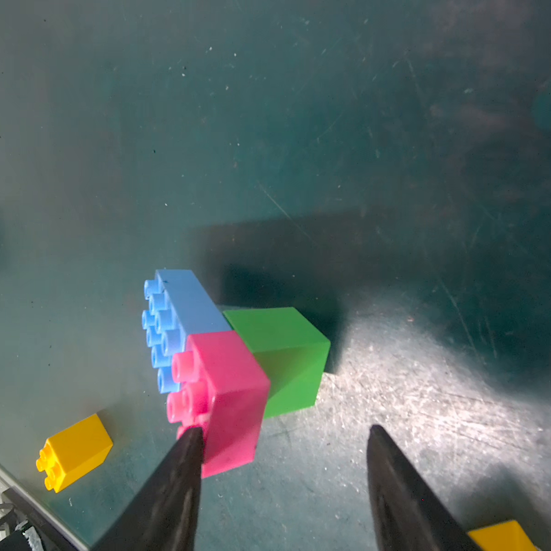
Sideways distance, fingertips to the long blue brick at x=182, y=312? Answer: 4 centimeters to the left
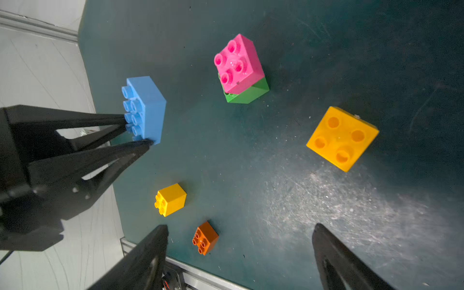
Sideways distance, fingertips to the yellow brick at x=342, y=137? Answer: 7 centimeters to the right
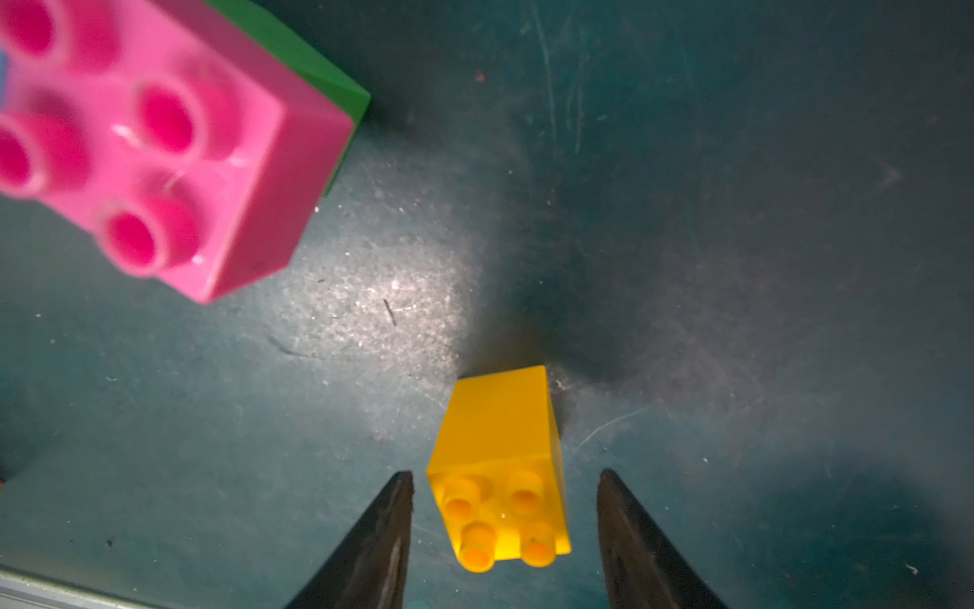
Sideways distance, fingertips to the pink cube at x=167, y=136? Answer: 4 centimeters to the left
